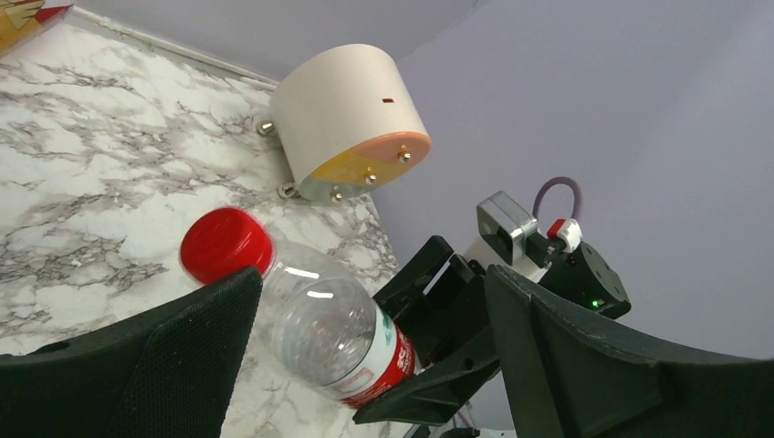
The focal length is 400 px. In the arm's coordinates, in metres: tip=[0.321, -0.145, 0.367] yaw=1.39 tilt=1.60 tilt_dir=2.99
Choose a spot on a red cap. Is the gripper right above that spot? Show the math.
Red cap: pixel (226, 245)
Spot straight below the gripper: (8, 436)
Gap right in the image: about -0.041 m (as if seen from straight overhead; perspective puts the point's pixel right of the landing spot)
Gap up in the image: about 0.005 m
Image right, in the arm's axes = (cos(yaw), sin(yaw)) = (cos(1.39), sin(1.39)) = (0.180, 0.984)
Image up, in the arm's axes = (-sin(yaw), cos(yaw)) = (-0.984, 0.180)
Move = gap right * image right + gap up * image up = -0.041 * (0.180, 0.984) + 0.005 * (-0.984, 0.180) = (-0.012, -0.039) m
New position = tip + move = (0.321, -0.145) + (-0.012, -0.039) = (0.309, -0.184) m
Length of the move = sqrt((-0.012)^2 + (-0.039)^2) = 0.041 m
Lined up (within 0.02 m)? 0.041 >= 0.02, so no
